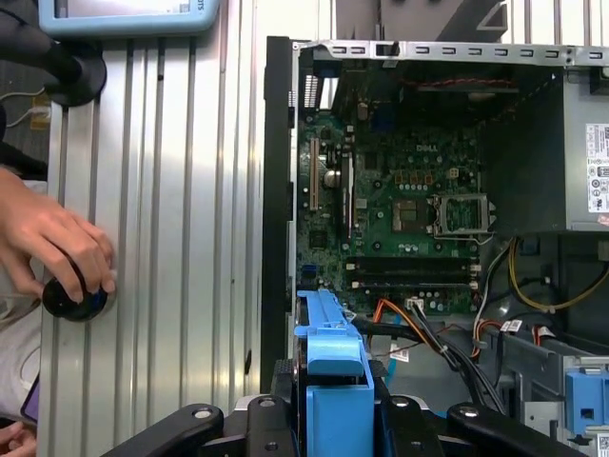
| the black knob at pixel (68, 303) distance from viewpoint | 41.2 cm |
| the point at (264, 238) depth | 29.8 cm |
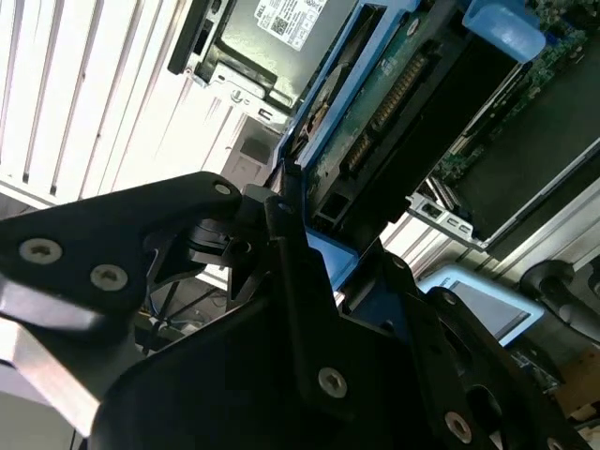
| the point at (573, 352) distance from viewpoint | 195.2 cm |
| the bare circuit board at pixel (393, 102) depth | 11.2 cm |
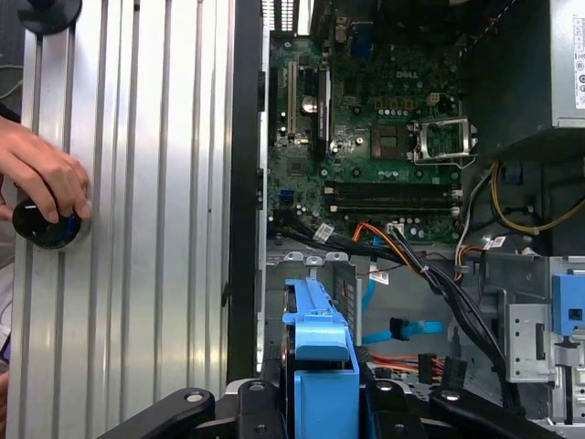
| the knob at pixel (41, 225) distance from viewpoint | 38.5 cm |
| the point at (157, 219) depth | 44.3 cm |
